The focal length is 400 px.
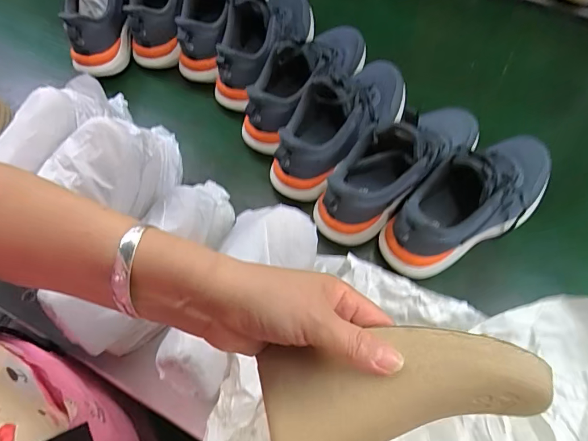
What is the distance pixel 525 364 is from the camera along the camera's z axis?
0.790ft

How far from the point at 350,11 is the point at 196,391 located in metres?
0.996

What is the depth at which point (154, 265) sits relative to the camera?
23.5cm

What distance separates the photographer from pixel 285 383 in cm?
24.6

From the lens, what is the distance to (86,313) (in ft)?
1.428

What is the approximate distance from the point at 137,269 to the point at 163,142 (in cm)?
35.6

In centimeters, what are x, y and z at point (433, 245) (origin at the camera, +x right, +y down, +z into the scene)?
(17.4, 3.1, 49.9)

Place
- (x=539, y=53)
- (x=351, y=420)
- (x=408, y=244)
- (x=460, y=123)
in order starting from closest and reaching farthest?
(x=351, y=420) < (x=408, y=244) < (x=460, y=123) < (x=539, y=53)

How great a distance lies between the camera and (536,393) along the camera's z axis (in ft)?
0.786

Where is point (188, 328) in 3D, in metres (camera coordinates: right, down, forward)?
(-0.065, 0.066, 0.246)

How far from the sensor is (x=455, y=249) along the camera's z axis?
539 millimetres

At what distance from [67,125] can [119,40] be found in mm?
302

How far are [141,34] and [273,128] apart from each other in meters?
0.339

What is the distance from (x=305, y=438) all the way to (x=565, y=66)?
82.5 cm

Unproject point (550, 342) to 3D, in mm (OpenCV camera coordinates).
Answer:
(237, 113, 371)

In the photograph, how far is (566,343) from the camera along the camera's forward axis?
36.7cm

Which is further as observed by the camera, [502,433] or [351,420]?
[502,433]

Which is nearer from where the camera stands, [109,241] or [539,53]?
[109,241]

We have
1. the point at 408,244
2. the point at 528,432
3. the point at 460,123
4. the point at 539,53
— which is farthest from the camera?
the point at 539,53

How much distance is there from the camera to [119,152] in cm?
50.1

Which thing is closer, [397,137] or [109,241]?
[109,241]

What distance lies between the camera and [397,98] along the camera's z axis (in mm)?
659

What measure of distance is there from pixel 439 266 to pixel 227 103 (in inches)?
17.42
